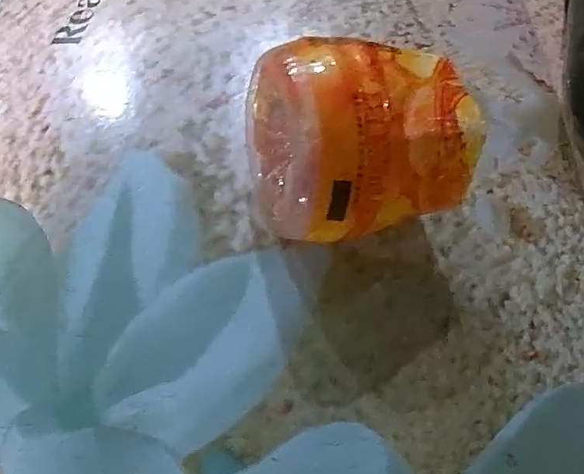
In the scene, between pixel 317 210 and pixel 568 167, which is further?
pixel 568 167

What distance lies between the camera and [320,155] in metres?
0.123

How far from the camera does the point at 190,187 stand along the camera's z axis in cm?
18.5

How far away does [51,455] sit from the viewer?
14.2 centimetres

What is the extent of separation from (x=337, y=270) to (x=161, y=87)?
0.385 feet

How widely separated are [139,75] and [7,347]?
0.130 metres

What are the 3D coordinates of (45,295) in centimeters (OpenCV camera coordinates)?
(-9.5, 1.7, 16.6)

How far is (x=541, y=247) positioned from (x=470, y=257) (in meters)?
0.034

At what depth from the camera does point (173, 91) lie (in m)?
0.206

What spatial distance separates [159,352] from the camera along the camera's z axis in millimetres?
158

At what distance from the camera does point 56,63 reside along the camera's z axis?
217 mm

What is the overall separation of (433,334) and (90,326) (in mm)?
124

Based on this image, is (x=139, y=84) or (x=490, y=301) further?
(x=139, y=84)

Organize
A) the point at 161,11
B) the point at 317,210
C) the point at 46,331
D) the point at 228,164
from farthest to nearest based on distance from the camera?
the point at 161,11
the point at 228,164
the point at 46,331
the point at 317,210

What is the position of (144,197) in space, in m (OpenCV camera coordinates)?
(-0.058, -0.017, 0.183)

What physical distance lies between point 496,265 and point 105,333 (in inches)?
5.82

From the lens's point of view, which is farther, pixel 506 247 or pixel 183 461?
pixel 506 247

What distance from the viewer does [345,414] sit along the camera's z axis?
150 mm

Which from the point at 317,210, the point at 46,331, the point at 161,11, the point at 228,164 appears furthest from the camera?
the point at 161,11

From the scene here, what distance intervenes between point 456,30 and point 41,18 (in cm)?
23.2

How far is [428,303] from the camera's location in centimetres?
16.7

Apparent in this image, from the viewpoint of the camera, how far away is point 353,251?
6.87 inches

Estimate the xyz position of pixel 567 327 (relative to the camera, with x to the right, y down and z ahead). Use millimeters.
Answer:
(108, 32, 164)
